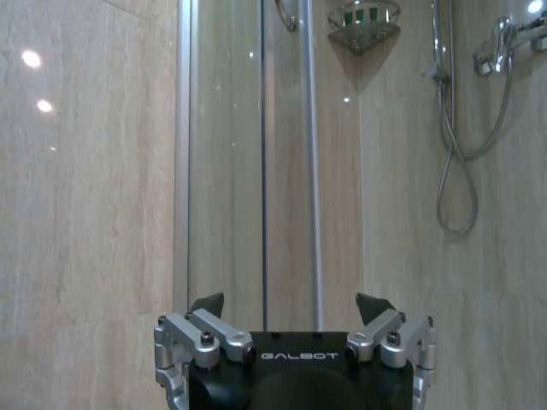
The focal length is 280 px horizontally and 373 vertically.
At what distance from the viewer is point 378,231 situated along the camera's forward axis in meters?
1.271

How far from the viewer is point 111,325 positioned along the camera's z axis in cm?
69.3

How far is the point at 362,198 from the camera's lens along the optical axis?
4.420 feet

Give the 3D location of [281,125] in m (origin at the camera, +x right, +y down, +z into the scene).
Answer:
(0.016, -0.235, 1.055)

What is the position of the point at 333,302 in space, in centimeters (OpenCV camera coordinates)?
(23.8, 29.8, 118.0)

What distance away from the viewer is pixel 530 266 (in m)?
0.866

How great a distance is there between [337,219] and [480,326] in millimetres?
581

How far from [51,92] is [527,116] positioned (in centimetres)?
134.5

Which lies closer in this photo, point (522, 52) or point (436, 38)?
point (522, 52)

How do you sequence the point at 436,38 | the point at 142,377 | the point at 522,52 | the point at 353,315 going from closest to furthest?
the point at 142,377 → the point at 522,52 → the point at 436,38 → the point at 353,315

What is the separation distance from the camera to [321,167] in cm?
114.2

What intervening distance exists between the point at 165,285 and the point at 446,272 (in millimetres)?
980

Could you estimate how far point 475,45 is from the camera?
101.1 cm

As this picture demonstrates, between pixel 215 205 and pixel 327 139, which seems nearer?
pixel 215 205

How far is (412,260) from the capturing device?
114.4 cm

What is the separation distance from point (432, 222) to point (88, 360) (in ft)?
3.810

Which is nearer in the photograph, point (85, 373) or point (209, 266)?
point (85, 373)

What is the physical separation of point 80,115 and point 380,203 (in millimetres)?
1130

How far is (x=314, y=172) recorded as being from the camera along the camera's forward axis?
0.476 m

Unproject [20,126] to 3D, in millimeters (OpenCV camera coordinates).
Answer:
(-566, -135, 616)

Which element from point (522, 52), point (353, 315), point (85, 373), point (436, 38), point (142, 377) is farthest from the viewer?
point (353, 315)

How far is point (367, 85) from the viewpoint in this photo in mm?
1360

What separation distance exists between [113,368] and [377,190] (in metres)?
1.113
